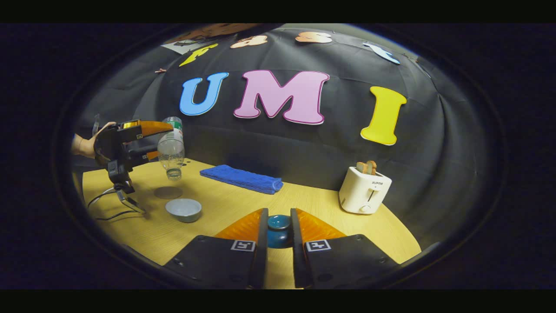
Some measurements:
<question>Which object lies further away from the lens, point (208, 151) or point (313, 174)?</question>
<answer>Point (208, 151).</answer>
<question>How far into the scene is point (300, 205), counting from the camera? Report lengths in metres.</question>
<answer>Roughly 0.384 m.</answer>
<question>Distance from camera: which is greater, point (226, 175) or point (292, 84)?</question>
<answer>Point (226, 175).</answer>
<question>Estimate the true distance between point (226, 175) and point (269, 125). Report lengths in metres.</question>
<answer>Roughly 0.287 m.</answer>
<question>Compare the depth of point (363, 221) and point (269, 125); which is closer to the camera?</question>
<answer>Point (363, 221).</answer>
